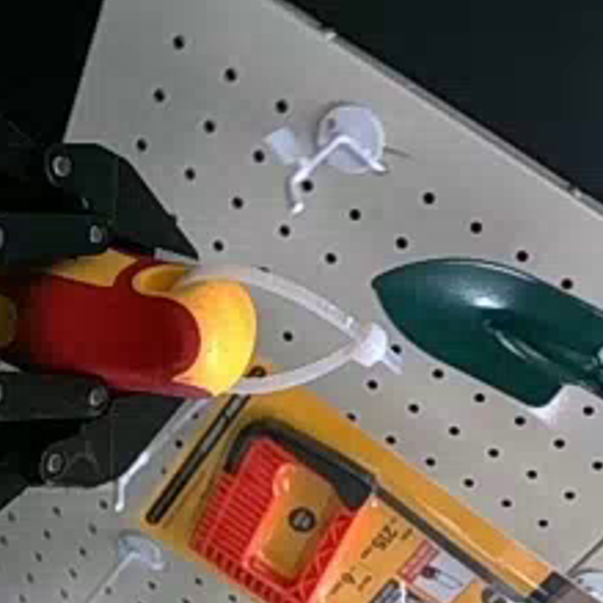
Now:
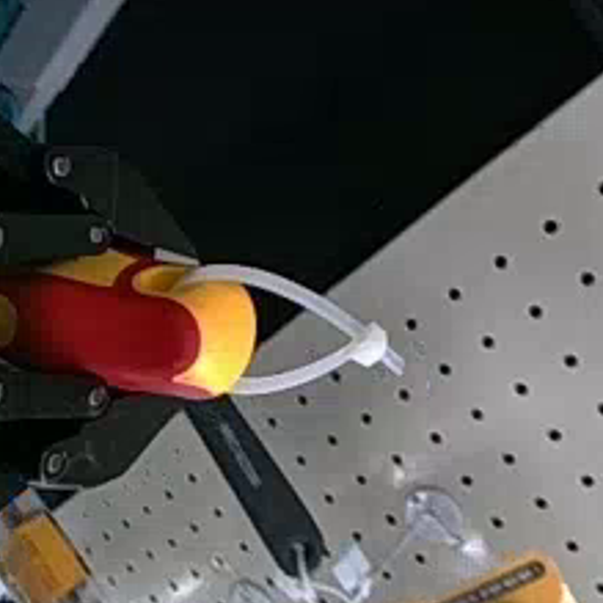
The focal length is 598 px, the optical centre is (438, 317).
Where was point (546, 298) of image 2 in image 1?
[190, 158]
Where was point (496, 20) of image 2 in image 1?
out of view
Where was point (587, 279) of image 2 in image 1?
[213, 127]
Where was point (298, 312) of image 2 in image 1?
hidden
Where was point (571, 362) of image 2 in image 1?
[242, 204]
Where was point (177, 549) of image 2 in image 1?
[56, 538]
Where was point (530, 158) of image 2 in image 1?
[110, 44]
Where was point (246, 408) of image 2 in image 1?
hidden
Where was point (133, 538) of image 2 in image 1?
[16, 549]
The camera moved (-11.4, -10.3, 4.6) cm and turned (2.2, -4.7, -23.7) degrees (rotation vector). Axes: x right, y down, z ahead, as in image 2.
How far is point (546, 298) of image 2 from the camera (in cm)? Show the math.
In image 1: (190, 158)
Lens distortion: small
With the camera's turn undone = (190, 158) rotated by (-2.2, 4.7, 23.7) degrees = (323, 112)
Parallax in x = 323 - 546 = -223 px
Pixels from centre = 323 - 438 = -115 px
Depth = (focal length * move right - pixels from centre * move ahead) / parallax = (598 * (-11.4) - (-115) * 4.6) / (-223) = (-6817.2 - (-529)) / (-223) = -6288.2 / (-223) = 28.2 cm
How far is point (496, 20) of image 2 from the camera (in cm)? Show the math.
In image 1: out of view, so can't triangulate
Depth by eye: about 27.4 cm
